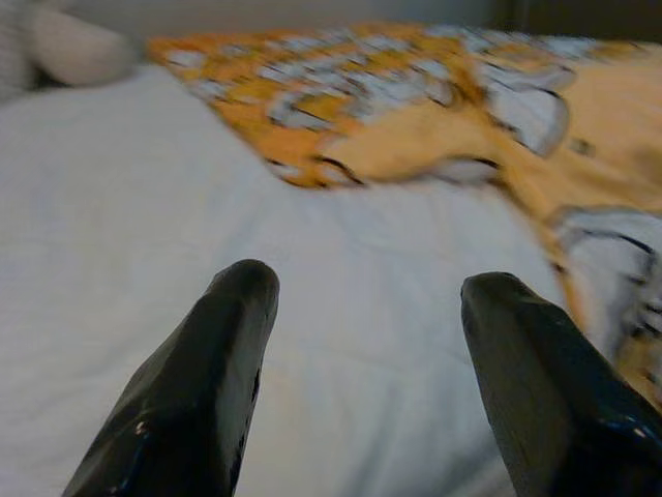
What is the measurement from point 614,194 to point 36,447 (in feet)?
1.61

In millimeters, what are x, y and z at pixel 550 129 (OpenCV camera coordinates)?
(220, -121, 426)

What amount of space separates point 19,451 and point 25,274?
0.620 ft

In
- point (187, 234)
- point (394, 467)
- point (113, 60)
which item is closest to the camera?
point (394, 467)

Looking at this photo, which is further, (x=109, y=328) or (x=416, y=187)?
(x=416, y=187)

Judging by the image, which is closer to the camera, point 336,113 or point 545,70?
point 545,70

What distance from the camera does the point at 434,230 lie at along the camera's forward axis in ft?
1.29

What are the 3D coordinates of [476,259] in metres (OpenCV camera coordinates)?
(0.122, 0.009, 0.362)

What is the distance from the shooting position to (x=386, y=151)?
46.7 cm

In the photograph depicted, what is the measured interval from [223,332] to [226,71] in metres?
0.95

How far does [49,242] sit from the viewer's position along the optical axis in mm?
419

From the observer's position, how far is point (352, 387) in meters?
0.28

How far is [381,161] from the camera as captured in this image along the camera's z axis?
0.46 metres

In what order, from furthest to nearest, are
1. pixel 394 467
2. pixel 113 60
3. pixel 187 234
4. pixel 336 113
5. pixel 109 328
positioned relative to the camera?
pixel 113 60 → pixel 336 113 → pixel 187 234 → pixel 109 328 → pixel 394 467

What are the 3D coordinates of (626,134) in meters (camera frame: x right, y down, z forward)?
(0.284, -0.111, 0.406)

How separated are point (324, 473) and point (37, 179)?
53.2 centimetres

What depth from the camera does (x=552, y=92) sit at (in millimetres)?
454

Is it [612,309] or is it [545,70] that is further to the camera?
[545,70]

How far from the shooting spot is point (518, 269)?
0.35m

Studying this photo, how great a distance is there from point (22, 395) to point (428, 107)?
492mm

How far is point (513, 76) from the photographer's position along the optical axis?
1.592 ft

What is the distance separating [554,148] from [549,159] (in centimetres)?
1.5

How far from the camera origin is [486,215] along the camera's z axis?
1.322 feet
